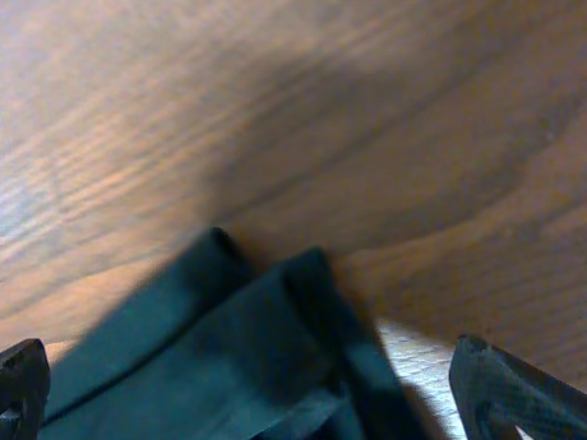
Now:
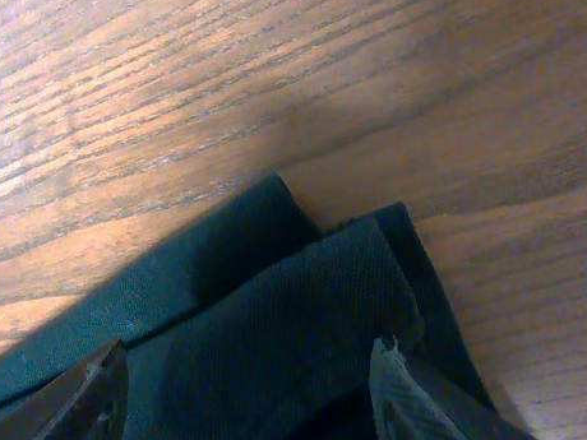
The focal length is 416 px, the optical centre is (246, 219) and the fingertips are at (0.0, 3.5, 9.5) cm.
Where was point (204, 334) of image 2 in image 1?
[161, 373]
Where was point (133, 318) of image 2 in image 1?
[115, 358]
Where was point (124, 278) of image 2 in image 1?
[105, 325]
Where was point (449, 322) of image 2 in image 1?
[368, 347]
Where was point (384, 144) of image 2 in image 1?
[310, 191]
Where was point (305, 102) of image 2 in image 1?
[239, 160]
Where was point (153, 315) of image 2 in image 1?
[126, 357]
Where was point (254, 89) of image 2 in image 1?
[199, 152]
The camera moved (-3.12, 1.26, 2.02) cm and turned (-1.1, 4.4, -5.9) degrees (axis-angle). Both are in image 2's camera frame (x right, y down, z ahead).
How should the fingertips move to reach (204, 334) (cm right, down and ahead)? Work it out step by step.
In image 1: (161, 373)
Lens distortion: small
With the camera's turn undone = (161, 373) rotated by (1.1, -4.4, 5.9) degrees = (113, 356)
Parallax in x = 113 - 204 = -91 px
Pixels from centre = 113 - 246 = -133 px
Depth = (focal length * move right - pixels from centre * move ahead) / parallax = (416 * (-3.12) - (-133) * 2.02) / (-91) = (-1297.92 - (-268.66)) / (-91) = -1029.26 / (-91) = 11.3 cm
Right of the camera = (x - centre x) * depth / focal length = (204 - 246) * 11.3 / 416 = -1.1 cm
Down from the camera = (y - centre y) * depth / focal length = (334 - 219) * 11.3 / 416 = 3.1 cm
From the fingertips = (right, down, depth) - fingertips = (-1.1, 3.1, 11.3) - (0.0, 3.5, 9.5) = (-1.1, -0.4, 1.8) cm
Is that point where the fingertips would close? no
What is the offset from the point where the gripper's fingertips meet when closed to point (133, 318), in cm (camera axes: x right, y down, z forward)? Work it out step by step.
In image 1: (115, 358)
Lens distortion: small
With the camera's turn undone = (115, 358) rotated by (1.1, -4.4, 5.9) degrees = (66, 337)
Parallax in x = 66 - 133 = -67 px
Pixels from centre = 66 - 246 = -180 px
Depth = (focal length * move right - pixels from centre * move ahead) / parallax = (416 * (-3.12) - (-180) * 2.02) / (-67) = (-1297.92 - (-363.6)) / (-67) = -934.32 / (-67) = 13.9 cm
Right of the camera = (x - centre x) * depth / focal length = (133 - 246) * 13.9 / 416 = -3.8 cm
Down from the camera = (y - centre y) * depth / focal length = (318 - 219) * 13.9 / 416 = 3.3 cm
From the fingertips = (right, down, depth) - fingertips = (-3.8, 3.3, 13.9) - (0.0, 3.5, 9.5) = (-3.8, -0.2, 4.4) cm
Is that point where the fingertips would close? no
